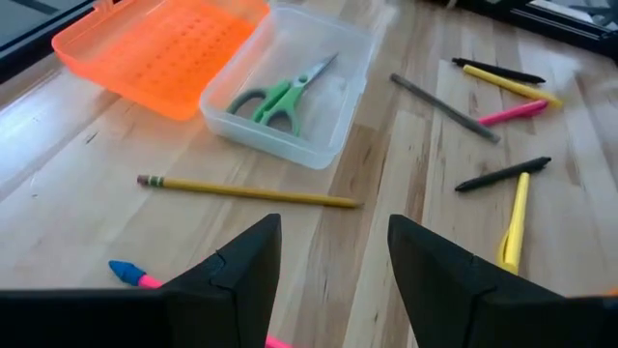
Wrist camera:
Moving straight along its axis, the tool tip reaches the level of the yellow pencil near 245,191 after 146 millimetres.
The side-to-side move that centers the gripper on the yellow pencil near 245,191 is 66 millimetres to the left.
